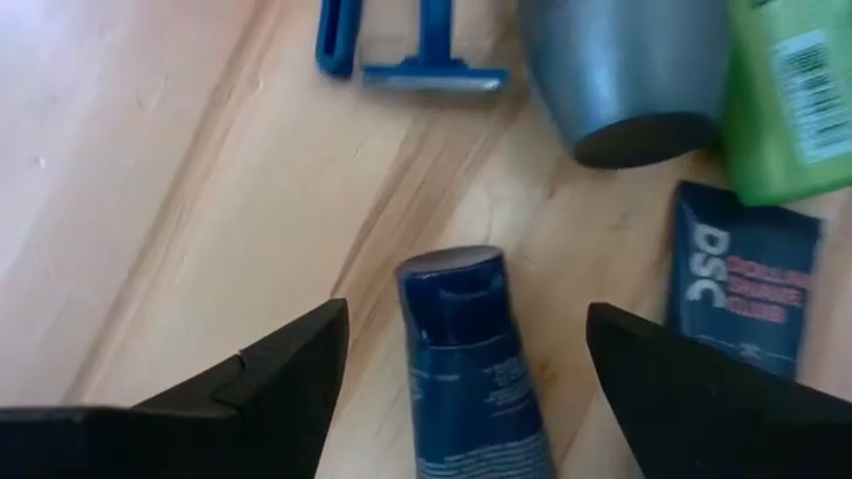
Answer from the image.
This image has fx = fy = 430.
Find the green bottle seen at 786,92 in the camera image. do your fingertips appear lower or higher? lower
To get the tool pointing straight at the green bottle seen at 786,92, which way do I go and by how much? right by 3.2 inches, up by 2.1 inches
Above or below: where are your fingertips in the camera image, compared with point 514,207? below
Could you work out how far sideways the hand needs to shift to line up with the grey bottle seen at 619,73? right by 1.2 inches
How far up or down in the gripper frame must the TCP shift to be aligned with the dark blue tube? down by 0.3 inches
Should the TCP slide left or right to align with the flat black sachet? right
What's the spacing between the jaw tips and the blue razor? approx. 2.7 inches
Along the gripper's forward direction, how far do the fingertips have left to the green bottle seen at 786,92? approx. 0.7 inches
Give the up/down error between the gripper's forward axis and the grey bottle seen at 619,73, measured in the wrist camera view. up by 2.3 inches
